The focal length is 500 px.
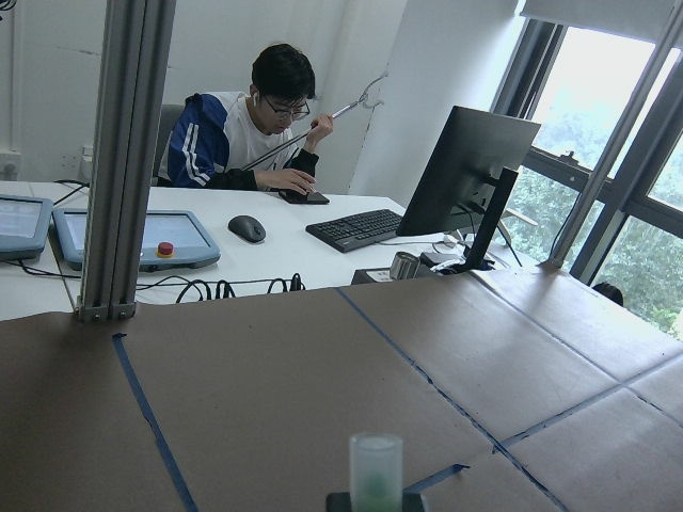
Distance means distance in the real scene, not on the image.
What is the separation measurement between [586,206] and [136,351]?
1.163 metres

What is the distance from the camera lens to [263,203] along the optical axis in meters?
1.486

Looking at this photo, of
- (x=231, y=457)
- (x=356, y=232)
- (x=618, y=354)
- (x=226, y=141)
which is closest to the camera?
(x=231, y=457)

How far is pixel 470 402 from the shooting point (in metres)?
0.731

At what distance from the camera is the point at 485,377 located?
2.638 feet

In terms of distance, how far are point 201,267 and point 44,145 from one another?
5.348ft

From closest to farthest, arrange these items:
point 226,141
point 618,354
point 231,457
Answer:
1. point 231,457
2. point 618,354
3. point 226,141

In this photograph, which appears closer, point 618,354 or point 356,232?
point 618,354

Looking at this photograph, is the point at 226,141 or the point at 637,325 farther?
the point at 226,141

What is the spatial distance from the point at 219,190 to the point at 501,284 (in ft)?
2.750

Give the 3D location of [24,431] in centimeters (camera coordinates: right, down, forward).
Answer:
(-30.8, 16.8, 47.8)

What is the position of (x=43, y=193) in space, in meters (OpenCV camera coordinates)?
(-0.683, -0.149, 1.131)

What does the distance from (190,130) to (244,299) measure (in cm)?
93.8

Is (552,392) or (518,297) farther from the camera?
(518,297)

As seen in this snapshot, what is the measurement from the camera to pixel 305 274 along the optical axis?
1154mm

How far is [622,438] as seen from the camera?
761 millimetres

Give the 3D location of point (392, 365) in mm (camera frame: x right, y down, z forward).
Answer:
(76, 162, 756)

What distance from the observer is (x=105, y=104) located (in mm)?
522

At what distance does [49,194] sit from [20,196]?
0.119m

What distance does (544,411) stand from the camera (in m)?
0.767

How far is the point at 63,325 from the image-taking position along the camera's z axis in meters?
0.623

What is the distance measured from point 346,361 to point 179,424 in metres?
0.267

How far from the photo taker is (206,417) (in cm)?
56.2
